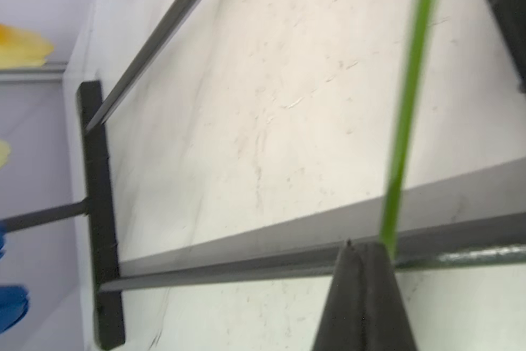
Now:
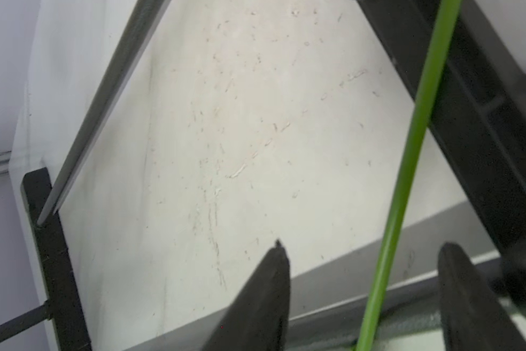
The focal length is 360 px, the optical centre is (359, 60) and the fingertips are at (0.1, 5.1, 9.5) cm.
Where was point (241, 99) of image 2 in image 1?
[309, 34]
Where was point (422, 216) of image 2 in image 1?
[482, 165]
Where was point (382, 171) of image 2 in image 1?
[446, 118]
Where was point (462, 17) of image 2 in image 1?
out of view
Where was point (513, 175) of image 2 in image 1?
out of view
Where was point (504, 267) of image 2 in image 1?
out of view
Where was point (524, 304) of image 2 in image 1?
out of view
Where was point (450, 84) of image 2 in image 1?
out of view
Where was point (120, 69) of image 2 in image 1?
out of view
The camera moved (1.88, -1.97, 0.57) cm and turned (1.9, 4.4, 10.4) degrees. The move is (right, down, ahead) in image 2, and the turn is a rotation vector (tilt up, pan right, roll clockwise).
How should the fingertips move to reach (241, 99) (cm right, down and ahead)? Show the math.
Match in image 1: (309, 34)
Lens distortion: small, but non-square pixels can throw off triangulation
Depth by eye ≈ 19.4 cm
Right of the camera = (x - centre x) · depth / focal length = (241 - 359) · 19.4 / 360 = -6.4 cm
Down from the camera = (y - centre y) · depth / focal length = (99 - 60) · 19.4 / 360 = 2.1 cm
From the fingertips = (right, down, depth) - fingertips = (-6.4, 2.1, 19.4) - (0.1, 5.1, 9.5) = (-6.5, -3.0, 9.9) cm
If I closed now, would that point be between the fingertips? no
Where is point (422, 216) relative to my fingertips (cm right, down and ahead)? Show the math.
Match in image 1: (482, 165)
Lens distortion: small
Without the rotation = (482, 165) rotated by (-1.9, -4.4, -10.4) degrees = (471, 154)
Shift in y = 154 - 216 = -62 px
Pixels from centre = 154 - 60 = 94 px
Depth = (focal length · move down - pixels from centre · move ahead) / shift = (360 · (-1.97) - 94 · 0.57) / (-62) = (-709.2 - 53.58) / (-62) = -762.78 / (-62) = 12.3 cm
Right of the camera ≈ 2.1 cm
Down from the camera ≈ 5.0 cm
From the fingertips = (right, down, depth) - fingertips = (2.1, 5.0, 12.3) - (0.1, 5.1, 9.5) = (2.0, -0.1, 2.8) cm
If I closed now, would that point be between the fingertips? no
